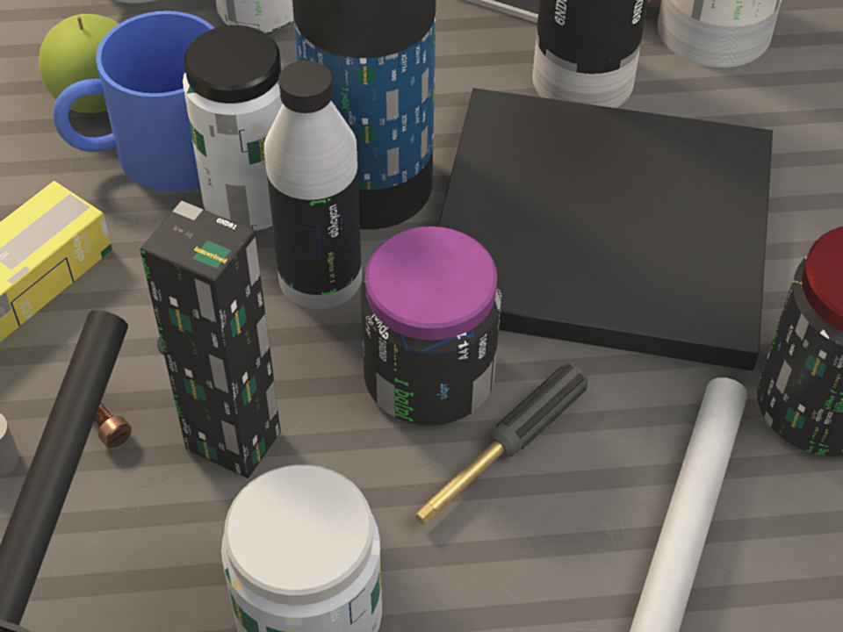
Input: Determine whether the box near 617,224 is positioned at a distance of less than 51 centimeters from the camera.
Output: No.
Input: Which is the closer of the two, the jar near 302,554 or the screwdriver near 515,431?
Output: The jar.
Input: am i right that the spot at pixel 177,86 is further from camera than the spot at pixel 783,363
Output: Yes.
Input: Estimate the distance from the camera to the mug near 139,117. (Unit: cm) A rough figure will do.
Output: Roughly 94 centimeters.
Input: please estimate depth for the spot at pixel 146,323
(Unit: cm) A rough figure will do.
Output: Roughly 92 centimeters.
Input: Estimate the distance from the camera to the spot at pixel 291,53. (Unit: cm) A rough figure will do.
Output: Roughly 108 centimeters.
